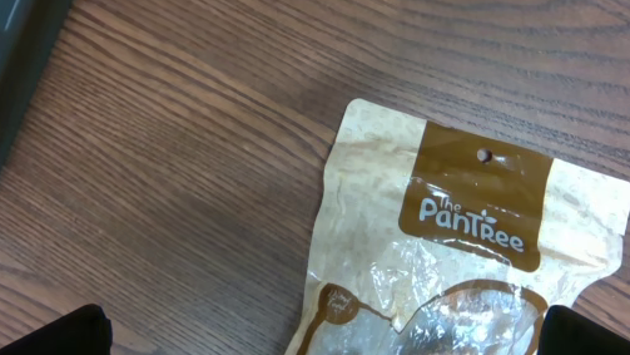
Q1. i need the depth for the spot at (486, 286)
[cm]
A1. 19.4 cm.

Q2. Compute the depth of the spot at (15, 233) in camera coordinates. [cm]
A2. 25.1 cm.

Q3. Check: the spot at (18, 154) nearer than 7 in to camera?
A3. Nope.

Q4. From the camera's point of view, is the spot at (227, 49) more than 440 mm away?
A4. Nope.

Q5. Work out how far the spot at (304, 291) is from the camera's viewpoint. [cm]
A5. 22.9 cm.

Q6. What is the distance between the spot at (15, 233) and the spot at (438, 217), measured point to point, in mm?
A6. 252 mm.

